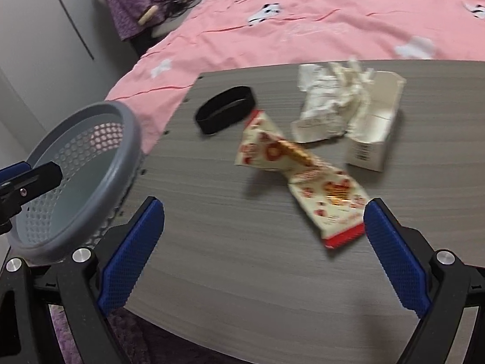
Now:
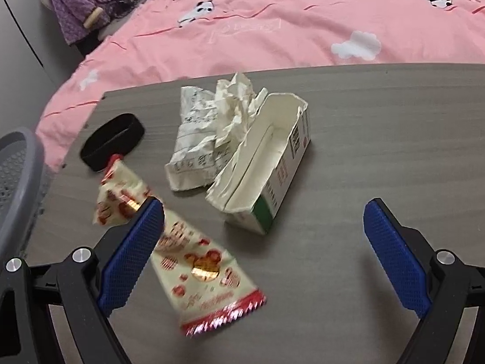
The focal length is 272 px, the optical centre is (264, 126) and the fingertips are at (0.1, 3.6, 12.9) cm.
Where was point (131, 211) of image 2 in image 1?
[281, 150]
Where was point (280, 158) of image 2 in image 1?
[390, 116]
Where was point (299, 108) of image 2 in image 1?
[398, 82]
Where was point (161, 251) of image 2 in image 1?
[300, 183]
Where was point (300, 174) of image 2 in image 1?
[395, 133]
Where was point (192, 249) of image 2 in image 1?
[332, 178]
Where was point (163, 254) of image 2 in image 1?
[302, 186]
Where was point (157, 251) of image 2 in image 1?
[295, 184]
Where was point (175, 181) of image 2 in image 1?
[301, 135]
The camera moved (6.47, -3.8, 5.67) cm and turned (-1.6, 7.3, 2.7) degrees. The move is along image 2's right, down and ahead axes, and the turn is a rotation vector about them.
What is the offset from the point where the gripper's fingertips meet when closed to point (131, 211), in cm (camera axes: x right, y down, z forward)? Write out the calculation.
Match in image 1: (281, 150)
Lens distortion: too large to triangulate
Depth by eye ≈ 14.0 cm
Right of the camera ≈ -7.8 cm
Down from the camera ≈ 5.0 cm
Offset = (right, down, depth) − fingertips = (-7.8, 5.0, 14.0) − (0.1, 3.6, 12.9) = (-7.9, 1.4, 1.1) cm
If I closed now, would that point be between the fingertips? no
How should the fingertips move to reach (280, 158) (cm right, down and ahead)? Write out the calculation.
Match in image 1: (390, 116)
Lens distortion: too large to triangulate
Depth by eye ≈ 14.7 cm
Right of the camera = (x − centre x) × depth ÷ focal length = (280 − 264) × 14.7 ÷ 272 = 0.9 cm
Down from the camera = (y − centre y) × depth ÷ focal length = (158 − 126) × 14.7 ÷ 272 = 1.7 cm
Offset = (right, down, depth) − fingertips = (0.9, 1.7, 14.7) − (0.1, 3.6, 12.9) = (0.8, -1.9, 1.8) cm
If I closed now, would that point be between the fingertips? no
